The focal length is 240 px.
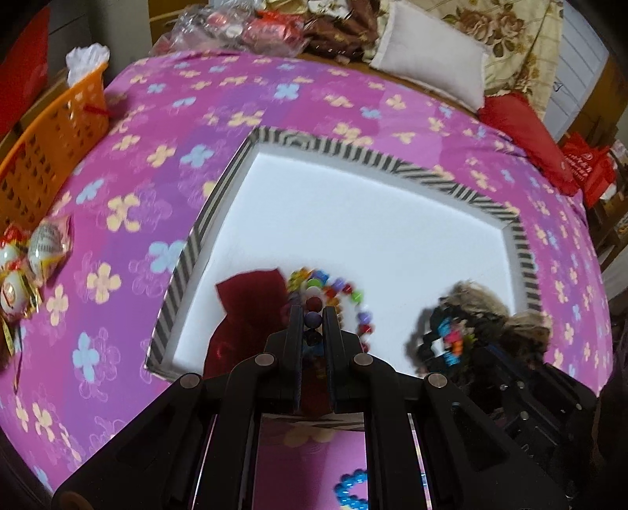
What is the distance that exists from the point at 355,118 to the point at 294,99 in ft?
0.324

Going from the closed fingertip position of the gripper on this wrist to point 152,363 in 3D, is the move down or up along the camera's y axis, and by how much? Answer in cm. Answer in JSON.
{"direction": "down", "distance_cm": 3.0}

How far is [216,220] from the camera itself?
183 mm

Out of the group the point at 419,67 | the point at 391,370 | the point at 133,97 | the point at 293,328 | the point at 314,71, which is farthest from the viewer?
the point at 419,67

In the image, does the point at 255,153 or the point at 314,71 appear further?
the point at 314,71

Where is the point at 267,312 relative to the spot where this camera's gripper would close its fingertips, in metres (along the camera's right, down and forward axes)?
(-0.027, 0.000, 0.016)

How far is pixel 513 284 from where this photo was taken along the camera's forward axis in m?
0.213

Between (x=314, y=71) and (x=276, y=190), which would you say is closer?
(x=276, y=190)

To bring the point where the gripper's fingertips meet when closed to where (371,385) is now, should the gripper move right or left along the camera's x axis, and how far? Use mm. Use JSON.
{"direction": "right", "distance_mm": 19}

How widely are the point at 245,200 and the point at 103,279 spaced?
6.19 inches

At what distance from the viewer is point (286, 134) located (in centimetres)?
21.5

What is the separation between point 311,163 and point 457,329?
211mm

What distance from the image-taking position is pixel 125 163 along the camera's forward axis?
223 mm

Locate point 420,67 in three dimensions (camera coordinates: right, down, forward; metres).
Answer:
(0.334, -0.578, 0.512)

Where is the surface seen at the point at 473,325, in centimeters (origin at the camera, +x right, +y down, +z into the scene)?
(13.1, 5.5, 15.8)

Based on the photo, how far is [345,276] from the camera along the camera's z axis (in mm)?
191

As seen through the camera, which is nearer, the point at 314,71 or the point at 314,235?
the point at 314,235

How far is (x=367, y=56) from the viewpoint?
1.765ft

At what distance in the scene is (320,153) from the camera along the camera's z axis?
0.748 feet

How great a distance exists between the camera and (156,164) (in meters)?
0.226

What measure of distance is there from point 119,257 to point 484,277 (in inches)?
14.41

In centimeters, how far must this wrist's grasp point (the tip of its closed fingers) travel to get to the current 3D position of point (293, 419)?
5.9

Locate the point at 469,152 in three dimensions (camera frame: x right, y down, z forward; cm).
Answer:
(27.6, -18.2, 32.5)

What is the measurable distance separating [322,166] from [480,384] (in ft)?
0.798

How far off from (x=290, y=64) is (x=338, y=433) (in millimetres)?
609

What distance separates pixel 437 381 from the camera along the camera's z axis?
0.211ft

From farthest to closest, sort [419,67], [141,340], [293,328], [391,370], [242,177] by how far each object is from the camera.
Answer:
[419,67] → [242,177] → [141,340] → [293,328] → [391,370]
